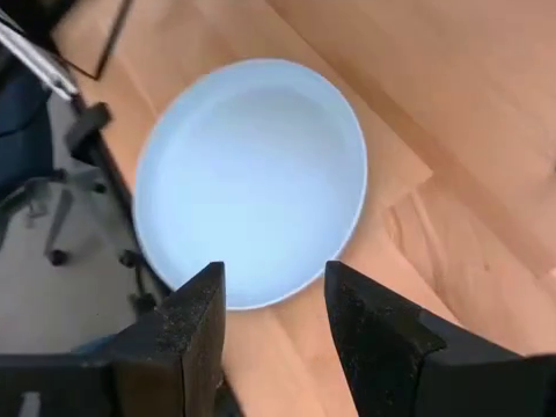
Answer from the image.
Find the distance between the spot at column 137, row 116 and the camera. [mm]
about 350 millimetres
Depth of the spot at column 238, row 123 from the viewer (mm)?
about 302 millimetres
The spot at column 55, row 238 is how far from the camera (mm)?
about 1487 millimetres
